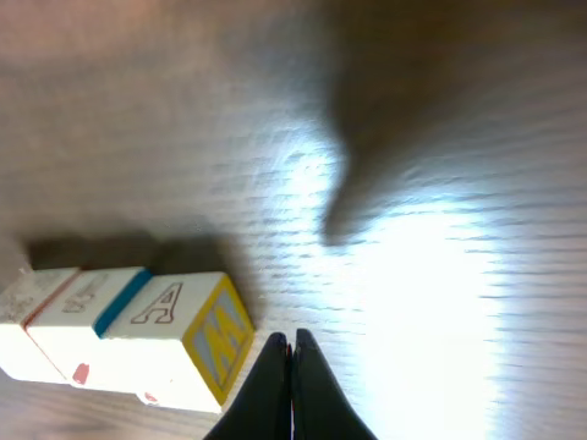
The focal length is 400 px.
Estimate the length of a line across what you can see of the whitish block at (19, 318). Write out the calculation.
Physical span: about 3.7 cm
Edges: (12, 377), (25, 275)
Span in pixels = sqrt((25 - 12)^2 + (377 - 275)^2) = 103 px
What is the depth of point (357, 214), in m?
0.10
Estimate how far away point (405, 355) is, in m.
0.12
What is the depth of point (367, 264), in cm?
10.6
